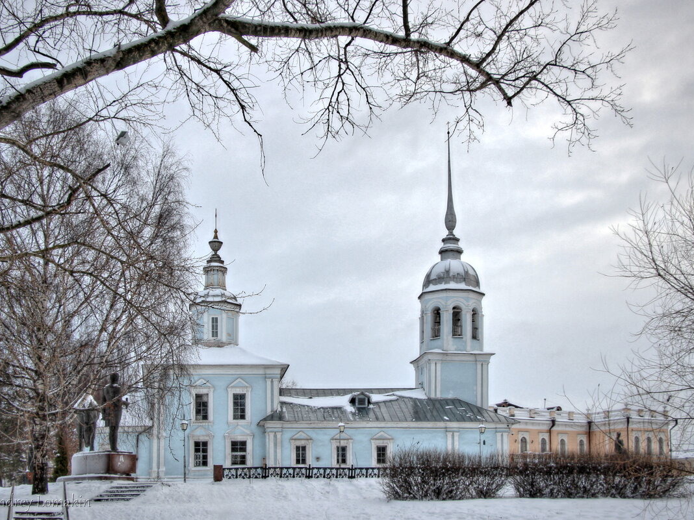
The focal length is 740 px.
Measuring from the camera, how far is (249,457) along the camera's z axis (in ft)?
107

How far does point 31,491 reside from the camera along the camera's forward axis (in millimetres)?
16440

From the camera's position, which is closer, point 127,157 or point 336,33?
point 336,33

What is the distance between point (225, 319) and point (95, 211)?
99.4ft

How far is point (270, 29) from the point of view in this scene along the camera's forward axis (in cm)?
551

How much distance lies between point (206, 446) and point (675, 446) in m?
26.9

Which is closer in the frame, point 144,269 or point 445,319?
point 144,269

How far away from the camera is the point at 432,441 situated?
1325 inches

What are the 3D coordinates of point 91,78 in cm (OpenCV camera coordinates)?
(-176, -125, 511)

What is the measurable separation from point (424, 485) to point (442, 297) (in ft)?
60.4

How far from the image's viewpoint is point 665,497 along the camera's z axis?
1642 cm

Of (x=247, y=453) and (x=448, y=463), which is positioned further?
(x=247, y=453)

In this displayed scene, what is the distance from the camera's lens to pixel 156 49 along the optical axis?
523 centimetres

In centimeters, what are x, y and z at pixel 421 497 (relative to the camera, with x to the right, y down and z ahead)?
(186, 593, 1842)

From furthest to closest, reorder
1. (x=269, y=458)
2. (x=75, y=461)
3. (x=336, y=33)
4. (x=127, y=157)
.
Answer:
(x=269, y=458) → (x=75, y=461) → (x=127, y=157) → (x=336, y=33)

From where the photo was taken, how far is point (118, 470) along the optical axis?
18.3m

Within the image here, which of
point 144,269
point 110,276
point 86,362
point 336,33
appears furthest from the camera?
point 86,362

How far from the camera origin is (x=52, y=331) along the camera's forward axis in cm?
976

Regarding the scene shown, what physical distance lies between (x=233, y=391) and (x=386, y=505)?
665 inches

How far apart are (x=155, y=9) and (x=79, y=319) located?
1042cm

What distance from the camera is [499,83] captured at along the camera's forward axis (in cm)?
631

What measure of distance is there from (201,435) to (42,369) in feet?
82.8

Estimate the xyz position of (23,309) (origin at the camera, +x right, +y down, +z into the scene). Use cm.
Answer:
(-381, 59, 874)
